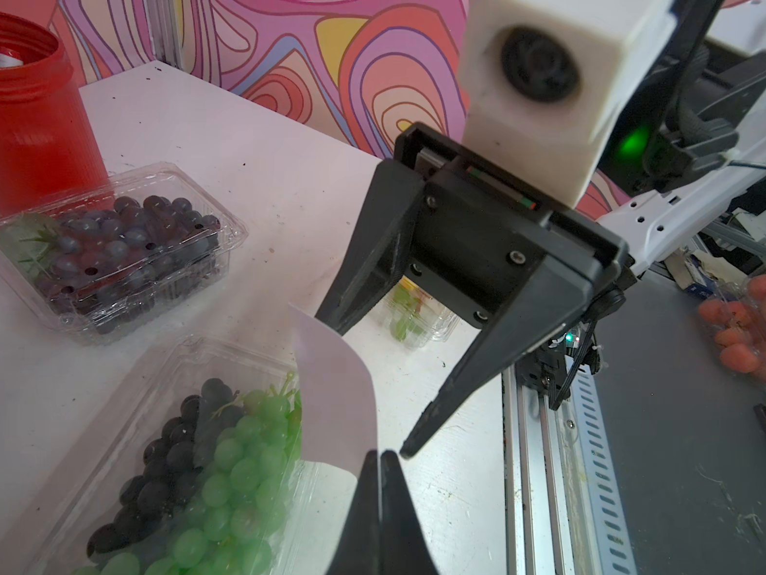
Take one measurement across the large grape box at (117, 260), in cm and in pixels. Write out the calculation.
Actual size: about 12.9 cm
Edges: (94, 189), (138, 325)
Size in pixels = sqrt((138 - 94)^2 + (325 - 189)^2) = 143 px
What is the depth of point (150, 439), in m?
0.258
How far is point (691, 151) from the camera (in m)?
0.181
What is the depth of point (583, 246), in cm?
12.5
